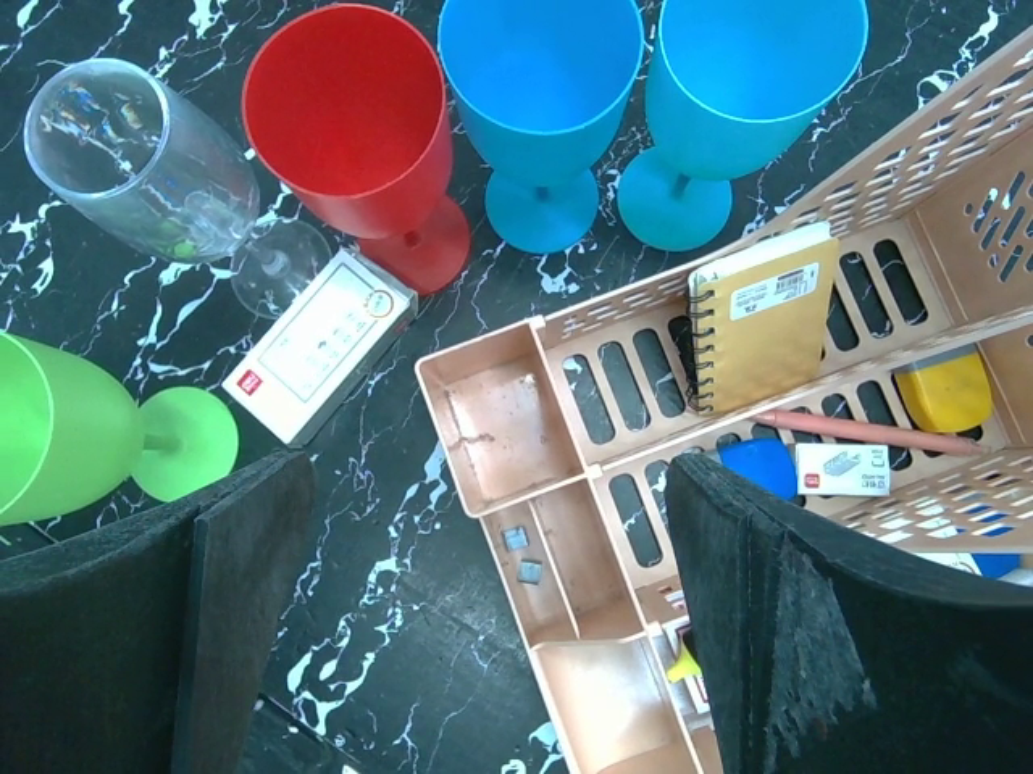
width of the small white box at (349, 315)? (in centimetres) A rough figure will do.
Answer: roughly 6 centimetres
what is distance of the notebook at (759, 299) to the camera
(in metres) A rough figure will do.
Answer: roughly 0.33 metres
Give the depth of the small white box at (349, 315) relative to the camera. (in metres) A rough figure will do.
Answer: roughly 0.38 metres
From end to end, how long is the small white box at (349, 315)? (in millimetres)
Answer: roughly 115 millimetres
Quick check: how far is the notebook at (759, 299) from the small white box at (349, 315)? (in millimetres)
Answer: roughly 232 millimetres
